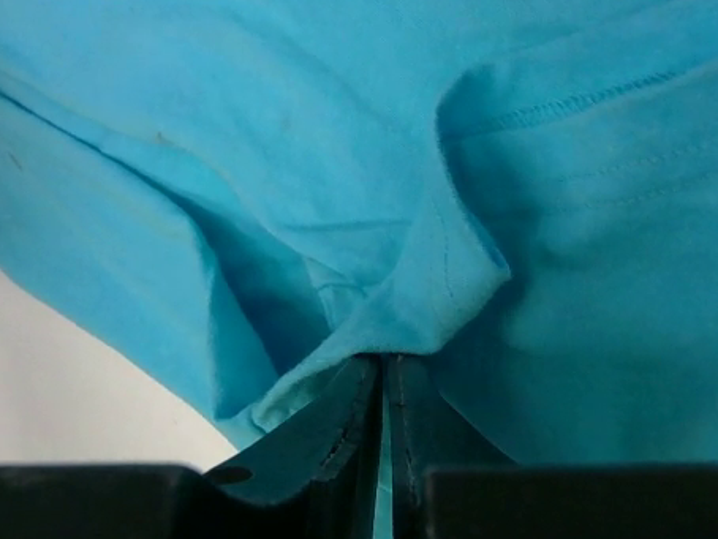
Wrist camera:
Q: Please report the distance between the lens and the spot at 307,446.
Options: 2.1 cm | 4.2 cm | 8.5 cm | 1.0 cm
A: 8.5 cm
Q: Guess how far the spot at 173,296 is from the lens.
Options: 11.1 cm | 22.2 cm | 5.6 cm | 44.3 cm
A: 22.2 cm
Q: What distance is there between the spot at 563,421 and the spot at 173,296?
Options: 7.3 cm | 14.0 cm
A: 14.0 cm
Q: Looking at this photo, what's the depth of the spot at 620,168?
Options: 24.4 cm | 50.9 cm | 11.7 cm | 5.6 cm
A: 11.7 cm
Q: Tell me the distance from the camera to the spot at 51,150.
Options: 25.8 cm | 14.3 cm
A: 25.8 cm
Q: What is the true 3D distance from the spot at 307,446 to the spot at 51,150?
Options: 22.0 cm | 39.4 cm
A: 22.0 cm
